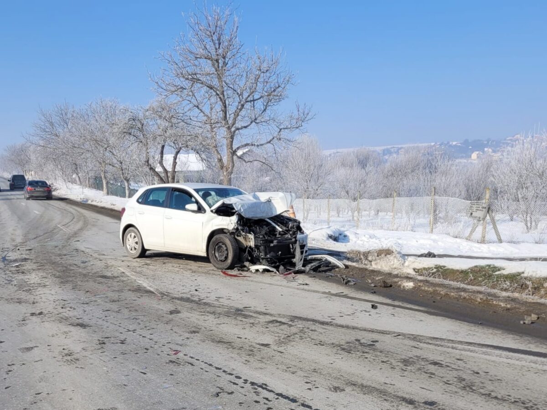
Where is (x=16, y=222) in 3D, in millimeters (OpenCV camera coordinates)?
(-10666, 727, 19500)

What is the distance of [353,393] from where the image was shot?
12.7ft

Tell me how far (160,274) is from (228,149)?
13.3 m

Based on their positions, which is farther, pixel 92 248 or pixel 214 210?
pixel 92 248

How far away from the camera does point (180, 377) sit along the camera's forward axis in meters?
4.21

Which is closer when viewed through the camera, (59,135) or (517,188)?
(517,188)

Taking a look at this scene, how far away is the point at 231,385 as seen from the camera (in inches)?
159

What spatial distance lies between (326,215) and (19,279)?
30931 mm

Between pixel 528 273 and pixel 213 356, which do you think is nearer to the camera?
pixel 213 356

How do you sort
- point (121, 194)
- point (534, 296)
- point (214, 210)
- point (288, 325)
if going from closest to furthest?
point (288, 325) < point (534, 296) < point (214, 210) < point (121, 194)

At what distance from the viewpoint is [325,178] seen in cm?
4984

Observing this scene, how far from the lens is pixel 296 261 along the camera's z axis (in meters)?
9.20

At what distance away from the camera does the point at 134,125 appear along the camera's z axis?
94.4ft

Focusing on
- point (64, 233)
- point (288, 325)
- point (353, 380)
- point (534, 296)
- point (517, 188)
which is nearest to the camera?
point (353, 380)

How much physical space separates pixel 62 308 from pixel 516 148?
30504 mm

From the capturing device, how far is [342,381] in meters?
4.12

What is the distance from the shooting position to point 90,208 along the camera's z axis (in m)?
28.6

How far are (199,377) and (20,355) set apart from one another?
2017 millimetres

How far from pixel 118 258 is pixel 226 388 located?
7.54m

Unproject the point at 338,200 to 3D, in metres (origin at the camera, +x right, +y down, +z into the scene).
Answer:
(5.07, -0.37, 36.44)

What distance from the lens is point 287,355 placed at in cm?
472

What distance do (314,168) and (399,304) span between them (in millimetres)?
42389

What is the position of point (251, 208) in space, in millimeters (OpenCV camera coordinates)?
(-417, 66, 9062)
